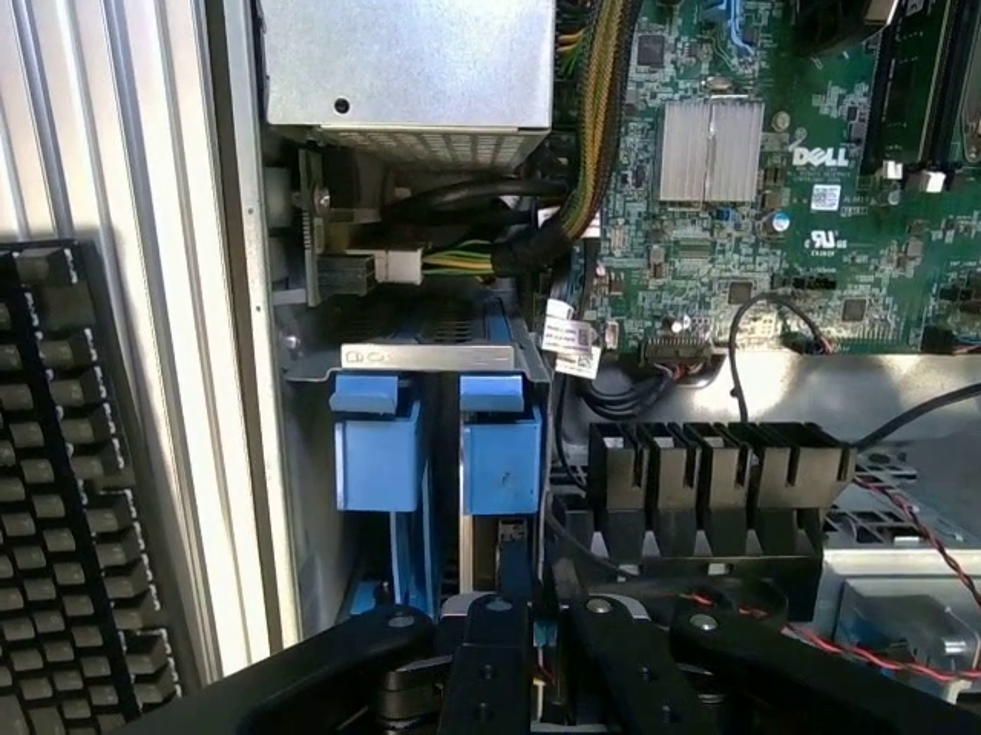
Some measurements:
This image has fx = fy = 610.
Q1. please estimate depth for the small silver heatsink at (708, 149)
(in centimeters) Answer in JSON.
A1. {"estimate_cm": 26.7}

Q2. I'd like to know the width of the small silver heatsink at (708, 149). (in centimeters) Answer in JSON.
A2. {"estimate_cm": 4.5}

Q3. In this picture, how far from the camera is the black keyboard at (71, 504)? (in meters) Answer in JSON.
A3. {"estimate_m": 0.307}

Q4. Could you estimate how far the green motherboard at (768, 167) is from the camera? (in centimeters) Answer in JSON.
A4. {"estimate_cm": 27.8}

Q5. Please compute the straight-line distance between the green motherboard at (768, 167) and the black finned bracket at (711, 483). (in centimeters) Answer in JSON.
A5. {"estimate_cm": 15.1}

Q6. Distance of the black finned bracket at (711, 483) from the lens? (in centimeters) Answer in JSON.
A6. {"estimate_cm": 23.6}

